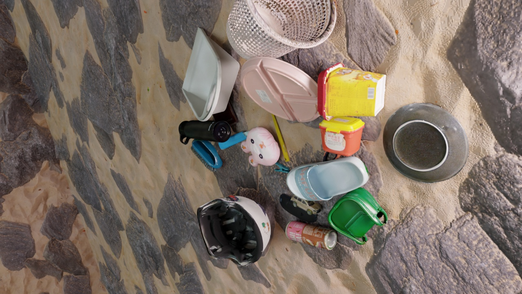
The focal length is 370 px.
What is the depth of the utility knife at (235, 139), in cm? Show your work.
Edge pixels: (218, 145), (249, 132)
Actual span across the line of sight ~ 10.5 cm
Span in pixels = sqrt((249 - 218)**2 + (145 - 132)**2) = 34 px
Distance from the camera = focal length * actual span / span in pixels = 370 * 10.5 / 34 = 114.3 cm
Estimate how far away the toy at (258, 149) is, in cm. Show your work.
Edge pixels: (256, 127), (256, 166)
Actual span across the line of sight ~ 11.8 cm
Span in pixels = 166 - 127 = 39 px
Distance from the camera = focal length * actual span / span in pixels = 370 * 11.8 / 39 = 111.9 cm
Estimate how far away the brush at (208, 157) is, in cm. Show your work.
Edge pixels: (194, 140), (219, 168)
Actual span across the line of sight ~ 13.0 cm
Span in pixels = sqrt((219 - 194)**2 + (168 - 140)**2) = 38 px
Distance from the camera = focal length * actual span / span in pixels = 370 * 13.0 / 38 = 126.6 cm
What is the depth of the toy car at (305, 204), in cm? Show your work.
Edge pixels: (290, 200), (321, 209)
Actual span across the line of sight ~ 9.0 cm
Span in pixels = sqrt((321 - 290)**2 + (209 - 200)**2) = 32 px
Distance from the camera = focal length * actual span / span in pixels = 370 * 9.0 / 32 = 104.1 cm
